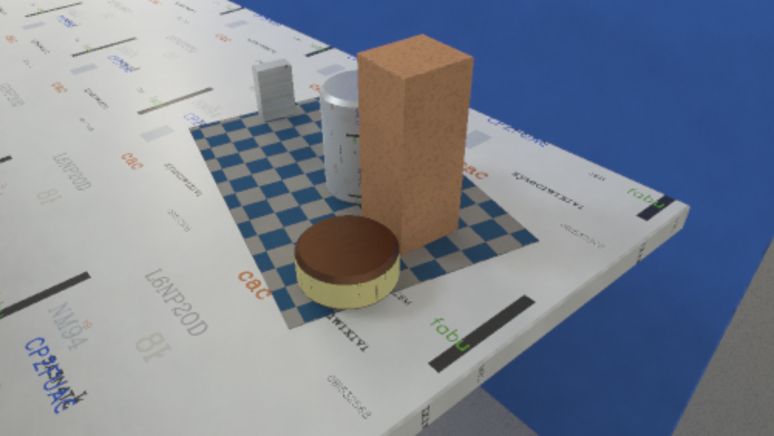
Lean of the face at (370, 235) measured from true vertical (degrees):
90°
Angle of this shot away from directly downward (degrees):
53°
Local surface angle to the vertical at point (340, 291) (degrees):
1°
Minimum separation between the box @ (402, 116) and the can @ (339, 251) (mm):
8 millimeters
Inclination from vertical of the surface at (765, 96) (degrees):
0°
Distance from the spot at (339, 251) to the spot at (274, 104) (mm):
303 millimeters
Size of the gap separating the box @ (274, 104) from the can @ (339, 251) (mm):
252 millimeters
